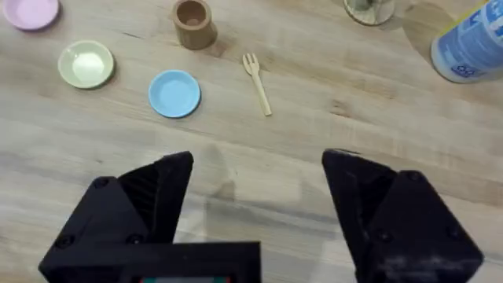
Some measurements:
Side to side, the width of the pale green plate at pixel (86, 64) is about 0.082m.
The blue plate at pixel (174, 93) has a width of 0.078m.
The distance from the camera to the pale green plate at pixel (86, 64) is 0.449m.
